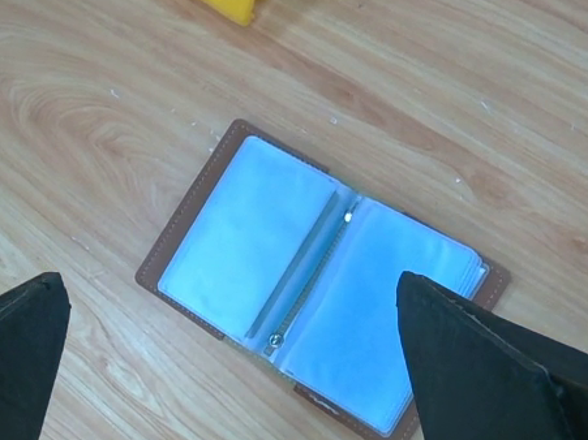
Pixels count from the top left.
Input: Kindly provide the distance between the spot at pixel 494,431 and the spot at pixel 449,326. (in inches)
Output: 0.9
Input: Which object has the greater depth, the spot at pixel 213,18 or the spot at pixel 449,326?
Output: spot at pixel 213,18
Input: the depth at the spot at pixel 309,193? (in inches)
Output: 11.1
Input: Measured from the camera, is the spot at pixel 215,376 farther than the spot at pixel 494,431? (yes/no)
Output: yes
Input: How far from the camera would you say the spot at pixel 393,246 is? (in inches)
Output: 10.8
Input: Estimate the true distance between the spot at pixel 215,376 and the spot at pixel 393,246. (in inches)
Output: 4.4
